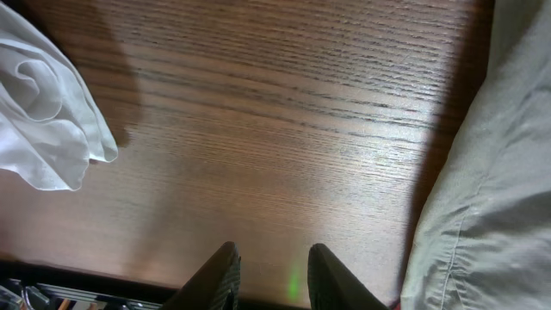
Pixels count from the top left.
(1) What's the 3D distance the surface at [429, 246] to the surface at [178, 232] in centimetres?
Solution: The distance is about 21.1 cm.
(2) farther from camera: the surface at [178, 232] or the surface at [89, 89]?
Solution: The surface at [178, 232] lies farther out.
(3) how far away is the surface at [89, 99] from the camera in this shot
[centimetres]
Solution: Estimated at 15.7 cm.
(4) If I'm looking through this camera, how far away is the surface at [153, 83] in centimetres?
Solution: The camera is 14.7 cm from the surface at [153, 83].
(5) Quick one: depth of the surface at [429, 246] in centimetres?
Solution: 20.6 cm or so.
